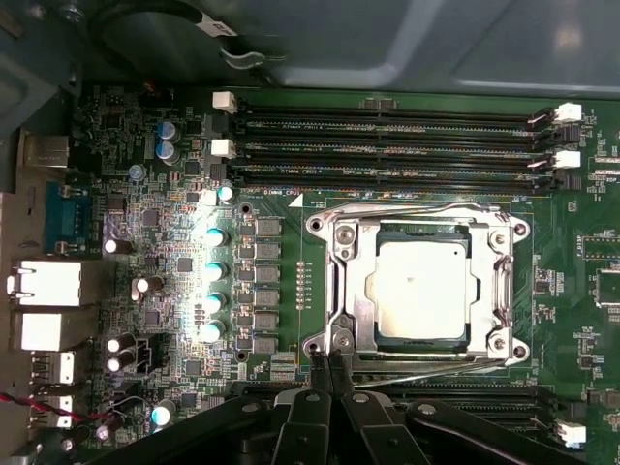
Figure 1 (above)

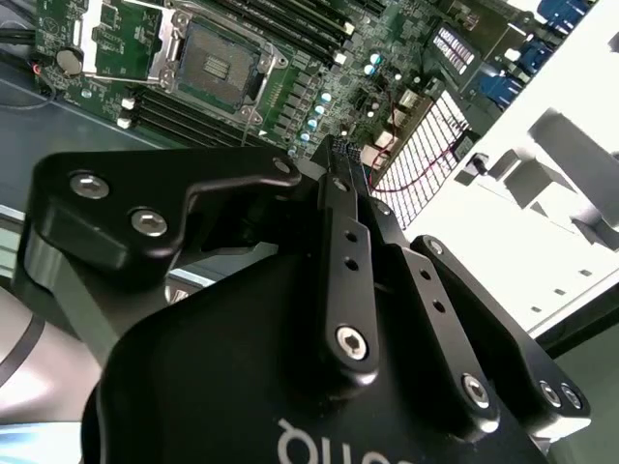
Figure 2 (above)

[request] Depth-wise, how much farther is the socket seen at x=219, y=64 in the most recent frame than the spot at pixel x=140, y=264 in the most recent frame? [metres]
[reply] The socket seen at x=219, y=64 in the most recent frame is farther by 0.246 m.
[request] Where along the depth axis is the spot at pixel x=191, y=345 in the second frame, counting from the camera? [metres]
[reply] About 0.062 m.
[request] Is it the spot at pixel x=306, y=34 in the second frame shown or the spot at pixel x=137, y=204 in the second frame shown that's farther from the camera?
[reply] The spot at pixel x=306, y=34 in the second frame shown, I'd say.
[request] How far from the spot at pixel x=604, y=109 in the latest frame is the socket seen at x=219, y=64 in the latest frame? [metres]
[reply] Just about 0.339 m.
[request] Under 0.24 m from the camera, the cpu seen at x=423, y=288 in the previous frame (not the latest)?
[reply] Yep
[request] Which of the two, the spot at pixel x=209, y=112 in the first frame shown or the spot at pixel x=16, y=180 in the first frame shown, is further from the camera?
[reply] That's the spot at pixel x=209, y=112 in the first frame shown.
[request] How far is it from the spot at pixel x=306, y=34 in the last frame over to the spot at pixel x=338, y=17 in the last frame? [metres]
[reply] Approximately 0.027 m.
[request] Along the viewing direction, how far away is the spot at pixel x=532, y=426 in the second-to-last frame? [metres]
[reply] That's 0.170 m.
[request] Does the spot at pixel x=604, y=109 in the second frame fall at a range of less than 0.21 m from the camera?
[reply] Nope
